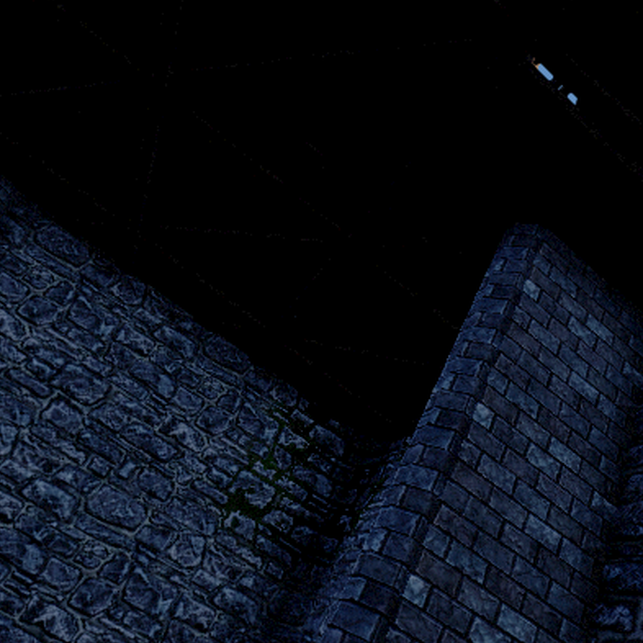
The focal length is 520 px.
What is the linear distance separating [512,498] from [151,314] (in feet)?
25.3

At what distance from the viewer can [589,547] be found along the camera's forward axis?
13.3 feet

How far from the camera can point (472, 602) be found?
3424mm

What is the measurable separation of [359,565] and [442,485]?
2.81 feet

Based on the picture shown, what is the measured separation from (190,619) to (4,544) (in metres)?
3.08

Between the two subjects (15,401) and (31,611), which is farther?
(15,401)

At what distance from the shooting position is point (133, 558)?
798cm

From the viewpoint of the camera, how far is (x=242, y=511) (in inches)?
355

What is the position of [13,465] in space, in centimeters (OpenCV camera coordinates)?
(-482, 229, 789)

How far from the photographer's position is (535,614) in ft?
11.8

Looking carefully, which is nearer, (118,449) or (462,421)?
(462,421)

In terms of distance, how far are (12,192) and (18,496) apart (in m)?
5.29

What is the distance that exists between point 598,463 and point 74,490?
24.6ft

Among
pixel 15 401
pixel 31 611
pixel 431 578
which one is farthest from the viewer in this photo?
pixel 15 401

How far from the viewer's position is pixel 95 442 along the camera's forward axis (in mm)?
8529

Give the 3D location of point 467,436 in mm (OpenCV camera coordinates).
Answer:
(1135, 917, 4005)

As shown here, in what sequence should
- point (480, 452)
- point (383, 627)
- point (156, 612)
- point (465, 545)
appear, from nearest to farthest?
point (383, 627), point (465, 545), point (480, 452), point (156, 612)

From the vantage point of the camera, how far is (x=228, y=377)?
32.8ft

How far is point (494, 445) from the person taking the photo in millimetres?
4080

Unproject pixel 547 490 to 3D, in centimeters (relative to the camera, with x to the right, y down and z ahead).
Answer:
(184, 139, 412)

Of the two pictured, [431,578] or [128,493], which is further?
[128,493]

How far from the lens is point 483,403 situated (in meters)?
4.21

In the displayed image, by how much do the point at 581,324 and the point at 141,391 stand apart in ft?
23.4
